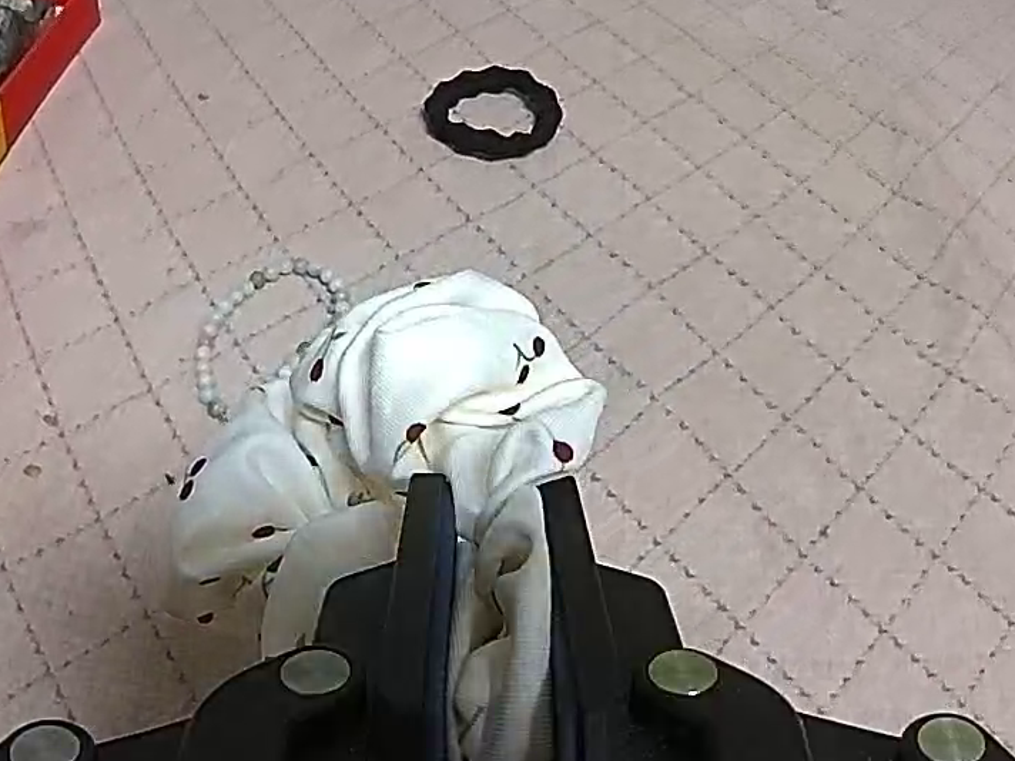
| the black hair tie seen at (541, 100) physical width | 0.061 meters |
